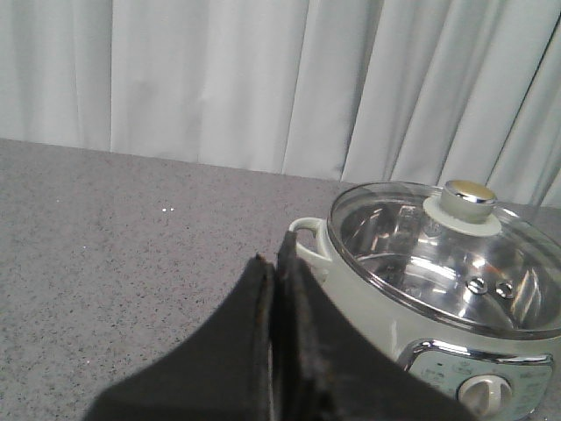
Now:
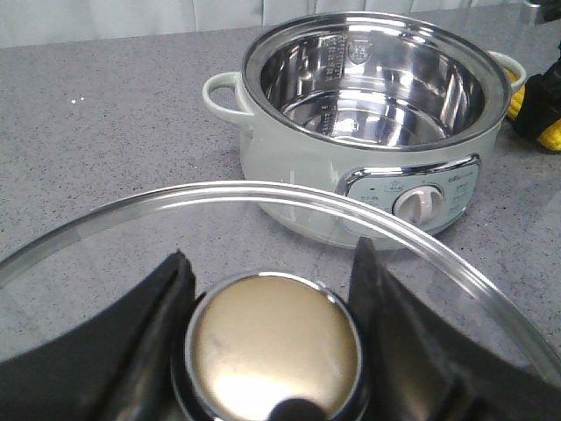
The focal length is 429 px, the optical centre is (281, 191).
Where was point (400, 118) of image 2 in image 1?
[467, 298]
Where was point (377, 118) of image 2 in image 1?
[443, 292]
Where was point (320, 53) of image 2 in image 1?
[400, 219]
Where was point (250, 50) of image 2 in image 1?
[335, 201]
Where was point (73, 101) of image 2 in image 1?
[163, 209]
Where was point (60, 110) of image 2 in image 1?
[151, 214]
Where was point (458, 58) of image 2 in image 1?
[536, 256]
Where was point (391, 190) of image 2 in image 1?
[459, 371]
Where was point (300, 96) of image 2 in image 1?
[373, 251]
